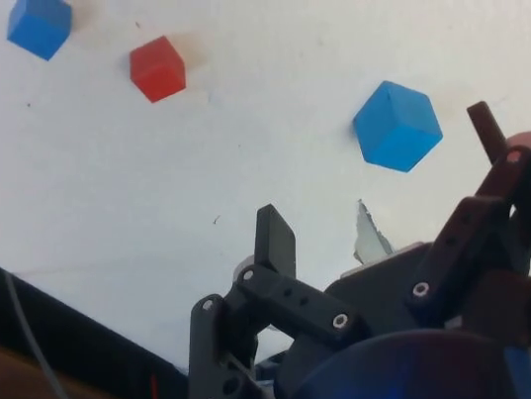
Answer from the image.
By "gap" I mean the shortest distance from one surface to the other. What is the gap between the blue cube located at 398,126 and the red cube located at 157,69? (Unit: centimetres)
16.1
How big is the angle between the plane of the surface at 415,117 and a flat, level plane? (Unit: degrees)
89
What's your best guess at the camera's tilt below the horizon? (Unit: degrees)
36
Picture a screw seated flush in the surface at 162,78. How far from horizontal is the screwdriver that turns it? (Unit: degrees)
86
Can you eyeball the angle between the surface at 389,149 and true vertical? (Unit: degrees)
89
